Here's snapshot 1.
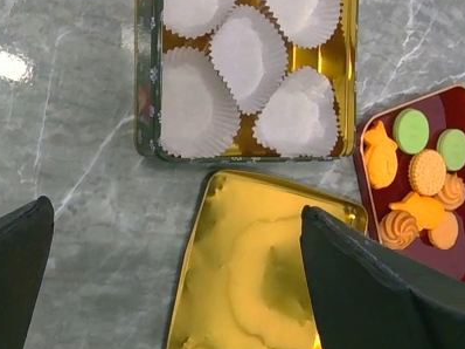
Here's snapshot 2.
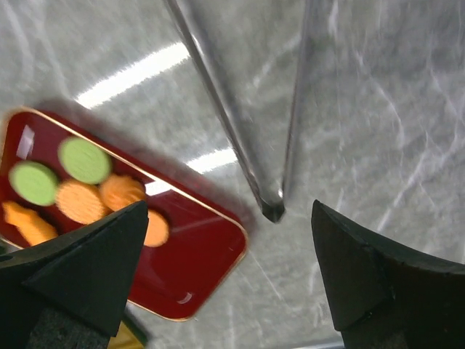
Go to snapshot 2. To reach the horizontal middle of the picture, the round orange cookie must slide right.
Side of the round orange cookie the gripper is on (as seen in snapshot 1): left
